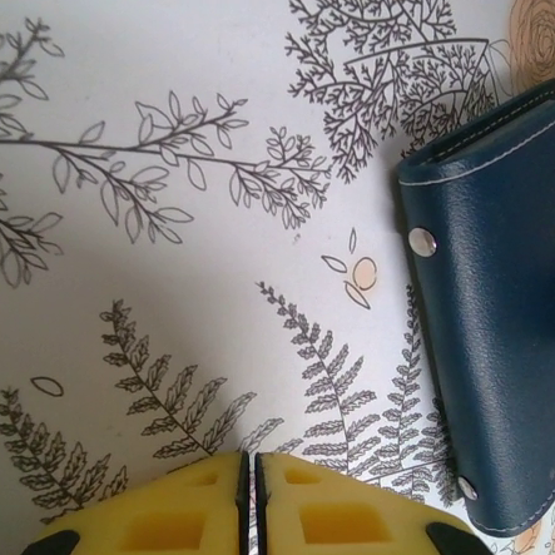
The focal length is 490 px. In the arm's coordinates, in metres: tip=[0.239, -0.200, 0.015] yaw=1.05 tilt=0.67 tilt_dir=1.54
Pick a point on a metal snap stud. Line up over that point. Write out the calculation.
Metal snap stud: pixel (421, 241)
Spot straight below the gripper: (243, 467)
Offset right in the picture ≈ 0.040 m
Offset up in the picture ≈ 0.043 m
Picture right, in the arm's axes = (cos(yaw), sin(yaw)) = (cos(1.05), sin(1.05)) = (0.498, 0.867)
Picture up, in the arm's axes = (-sin(yaw), cos(yaw)) = (-0.867, 0.498)
Move = offset right × picture right + offset up × picture up = 0.040 × (0.498, 0.867) + 0.043 × (-0.867, 0.498) = (-0.017, 0.056) m
Goal = tip + move = (0.239, -0.200) + (-0.017, 0.056) = (0.222, -0.144) m
Distance to move = √((-0.017)² + 0.056²) = 0.059 m
Already lined up (within 0.02 m)? 0.059 ≥ 0.02, so no
